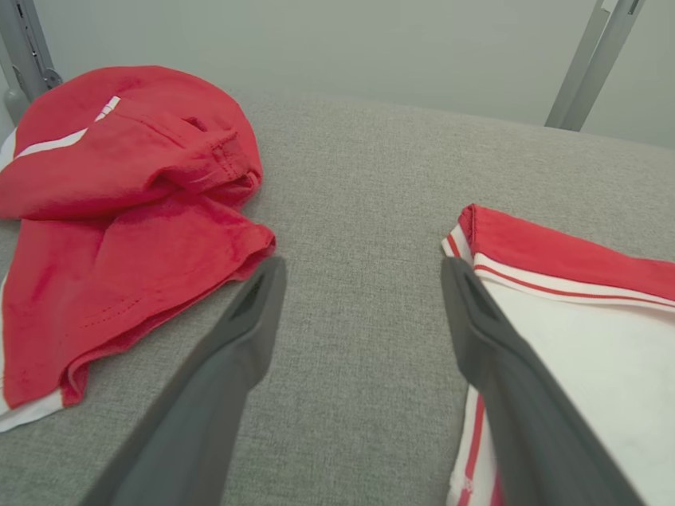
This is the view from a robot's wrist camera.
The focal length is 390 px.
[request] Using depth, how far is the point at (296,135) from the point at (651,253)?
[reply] ~285 mm
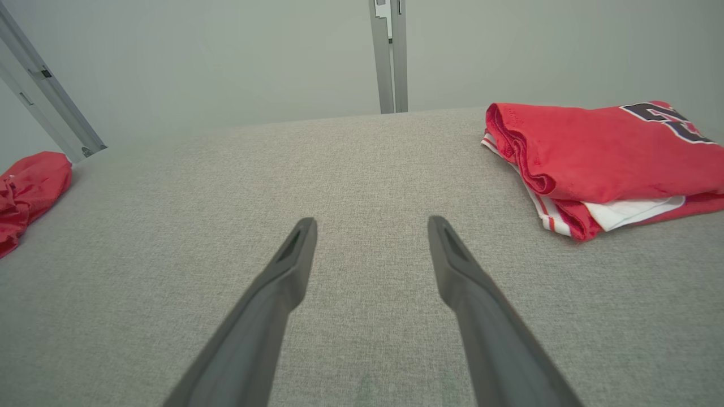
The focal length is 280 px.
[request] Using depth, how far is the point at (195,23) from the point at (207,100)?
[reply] ~198 mm
